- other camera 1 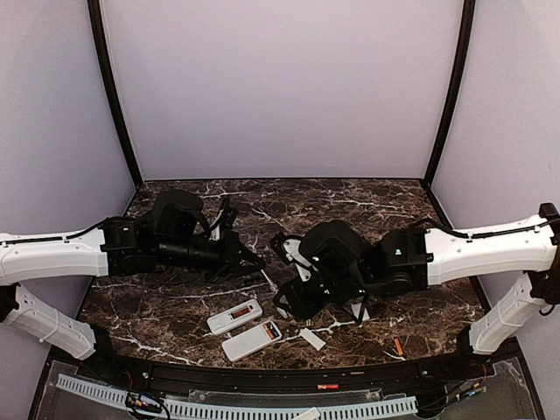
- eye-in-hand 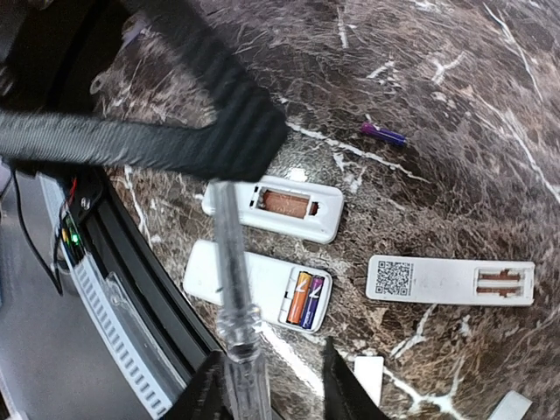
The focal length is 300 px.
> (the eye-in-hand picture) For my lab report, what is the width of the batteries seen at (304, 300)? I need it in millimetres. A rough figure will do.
20mm.
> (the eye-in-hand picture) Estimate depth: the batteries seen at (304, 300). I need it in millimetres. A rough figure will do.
238mm.
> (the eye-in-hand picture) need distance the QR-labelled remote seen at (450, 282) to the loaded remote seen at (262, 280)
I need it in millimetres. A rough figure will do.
155mm.
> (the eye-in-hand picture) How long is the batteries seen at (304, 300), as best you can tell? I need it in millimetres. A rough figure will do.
42mm.
